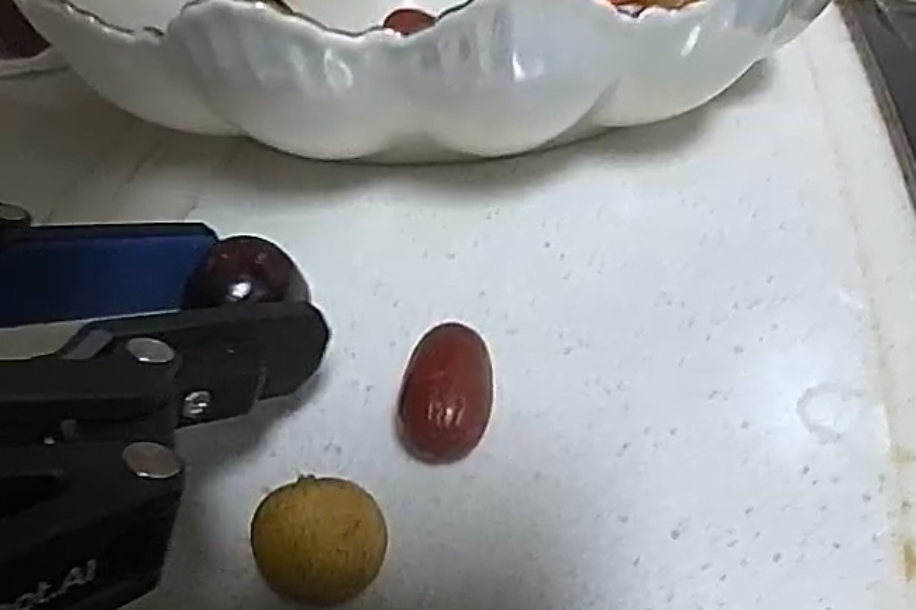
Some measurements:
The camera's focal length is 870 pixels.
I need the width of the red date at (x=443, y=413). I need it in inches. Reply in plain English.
Width-wise, the red date at (x=443, y=413) comes in at 0.7 inches.
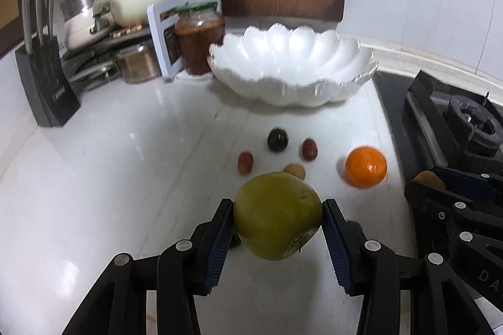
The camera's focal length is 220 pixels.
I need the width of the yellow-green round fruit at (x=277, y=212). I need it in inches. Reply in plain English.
Width-wise, the yellow-green round fruit at (x=277, y=212) comes in at 1.7 inches.
